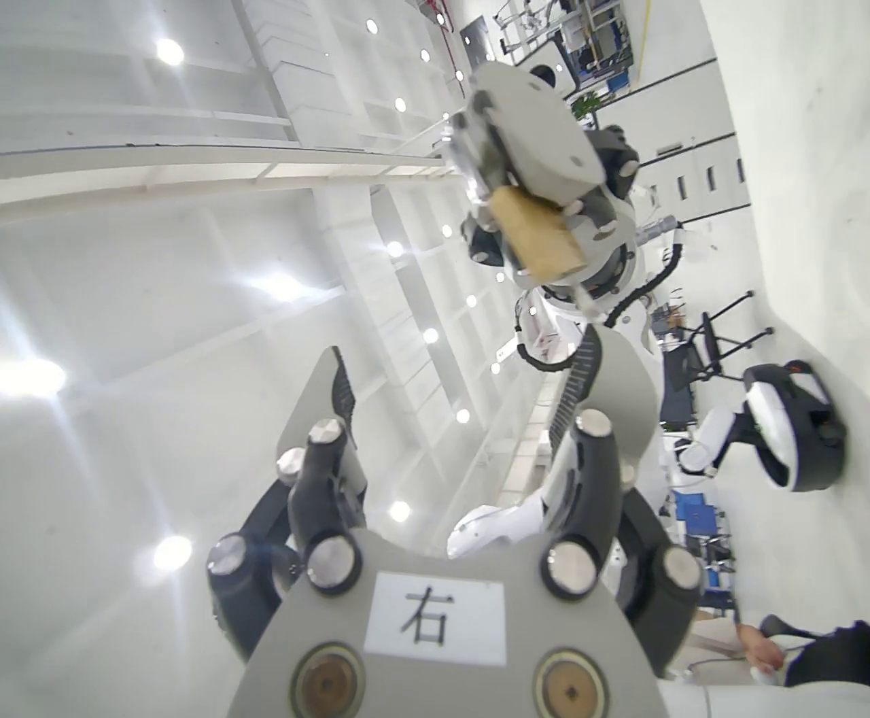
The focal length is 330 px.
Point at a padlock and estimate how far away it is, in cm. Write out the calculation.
Position in the image: (537, 234)
Endpoints: (508, 185), (563, 278)
Span in pixels = sqrt((563 - 508)^2 + (278 - 185)^2) = 108 px
Real span: about 3.5 cm
Depth = focal length * real span / span in pixels = 330 * 3.5 / 108 = 10.7 cm
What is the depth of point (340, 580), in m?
0.052
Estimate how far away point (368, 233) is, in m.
4.080
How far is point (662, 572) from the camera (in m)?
0.063
